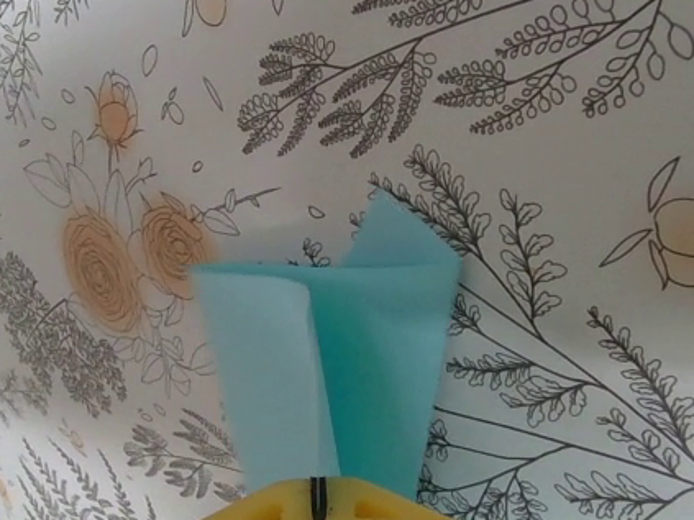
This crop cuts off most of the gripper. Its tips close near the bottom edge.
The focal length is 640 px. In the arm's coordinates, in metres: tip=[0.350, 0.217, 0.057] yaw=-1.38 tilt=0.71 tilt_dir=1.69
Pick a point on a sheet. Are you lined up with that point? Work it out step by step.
Sheet: pixel (338, 350)
Going straight down, the gripper lands at: (464, 380)
Error right in the picture ≈ -0.028 m
Error up in the picture ≈ -0.002 m
Picture right, in the arm's axes = (cos(yaw), sin(yaw)) = (cos(-1.38), sin(-1.38)) = (0.190, -0.982)
Picture up, in the arm's axes = (-sin(yaw), cos(yaw)) = (0.982, 0.190)
Move = error right × picture right + error up × picture up = -0.028 × (0.190, -0.982) + (-0.002) × (0.982, 0.190) = (-0.007, 0.027) m
Target = tip + move = (0.350, 0.217) + (-0.007, 0.027) = (0.343, 0.244) m
Length of the move = √((-0.007)² + 0.027²) = 0.028 m
Lined up (within 0.02 m)? 0.028 ≥ 0.02, so no
